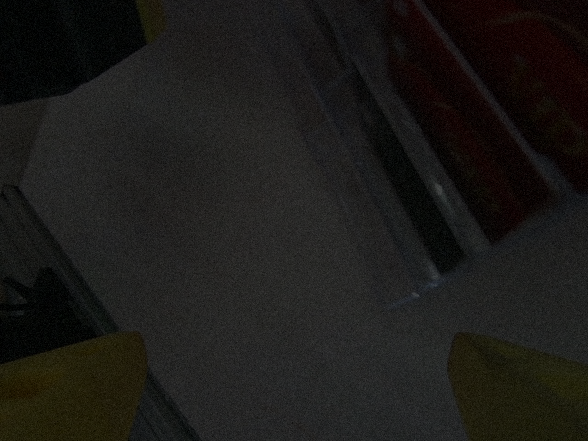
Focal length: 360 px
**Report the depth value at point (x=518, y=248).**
16.1 cm

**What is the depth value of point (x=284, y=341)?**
22.6 cm

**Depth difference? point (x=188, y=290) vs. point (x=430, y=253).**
10.1 cm

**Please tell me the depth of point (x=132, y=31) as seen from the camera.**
16.8 cm

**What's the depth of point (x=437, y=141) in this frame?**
13.0 cm

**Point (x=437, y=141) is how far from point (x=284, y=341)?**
15.3 cm

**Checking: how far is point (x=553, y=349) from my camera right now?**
15.0 cm

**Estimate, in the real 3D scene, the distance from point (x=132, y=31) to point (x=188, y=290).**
18.3 cm

